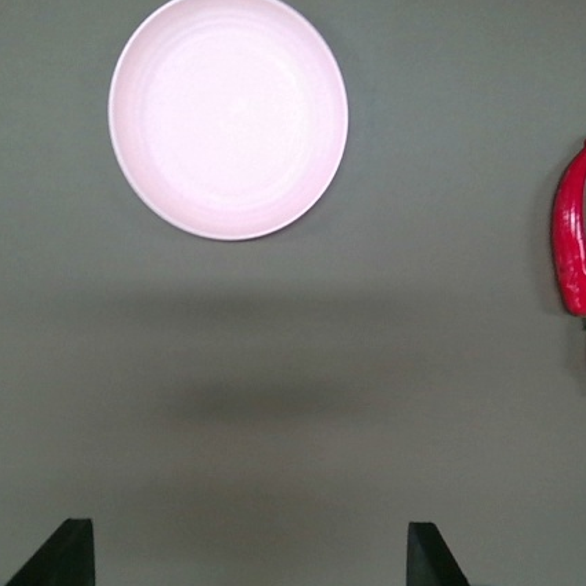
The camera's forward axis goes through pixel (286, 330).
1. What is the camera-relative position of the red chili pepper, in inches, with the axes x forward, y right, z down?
(19.0, 10.5, -1.7)
